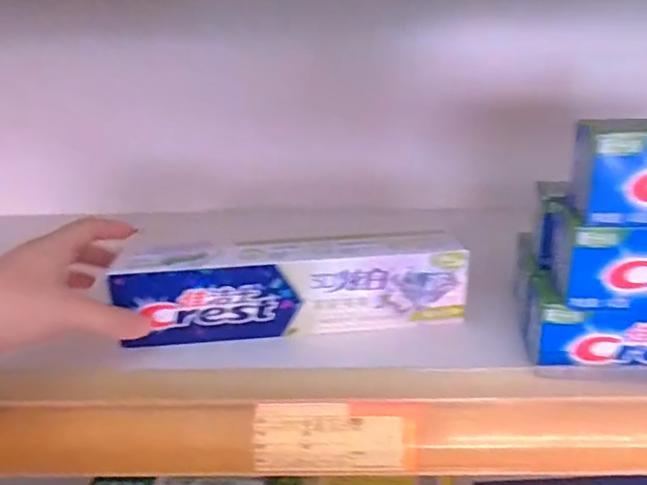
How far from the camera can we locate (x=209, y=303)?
36.8 cm

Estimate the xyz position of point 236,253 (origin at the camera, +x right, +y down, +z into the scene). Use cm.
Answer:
(-5.7, 0.7, 37.7)

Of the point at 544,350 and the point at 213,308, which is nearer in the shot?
the point at 544,350

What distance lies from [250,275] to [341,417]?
0.110 metres

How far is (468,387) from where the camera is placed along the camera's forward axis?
34.4 centimetres

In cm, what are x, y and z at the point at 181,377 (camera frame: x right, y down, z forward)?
(-9.6, 9.1, 39.3)

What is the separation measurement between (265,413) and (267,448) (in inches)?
0.73

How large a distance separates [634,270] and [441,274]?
12.0 centimetres

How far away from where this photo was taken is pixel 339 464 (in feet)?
1.004

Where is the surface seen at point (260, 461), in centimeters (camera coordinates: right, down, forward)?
(-3.4, 11.8, 30.9)

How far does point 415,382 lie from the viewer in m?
0.344

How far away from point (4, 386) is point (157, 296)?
95 millimetres

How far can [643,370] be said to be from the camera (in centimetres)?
30.9

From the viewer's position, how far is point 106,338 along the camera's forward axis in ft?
1.187

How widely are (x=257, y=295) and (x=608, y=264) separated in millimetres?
208

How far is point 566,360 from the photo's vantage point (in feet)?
1.042

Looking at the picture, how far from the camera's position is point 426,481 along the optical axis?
1.179 feet

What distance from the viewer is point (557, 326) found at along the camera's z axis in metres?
0.312

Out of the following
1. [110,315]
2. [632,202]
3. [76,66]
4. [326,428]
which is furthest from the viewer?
[76,66]

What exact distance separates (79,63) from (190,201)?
204 mm

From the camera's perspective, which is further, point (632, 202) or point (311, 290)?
point (311, 290)

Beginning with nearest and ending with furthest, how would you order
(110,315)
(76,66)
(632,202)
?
1. (632,202)
2. (110,315)
3. (76,66)

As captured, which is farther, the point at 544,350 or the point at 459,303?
the point at 459,303
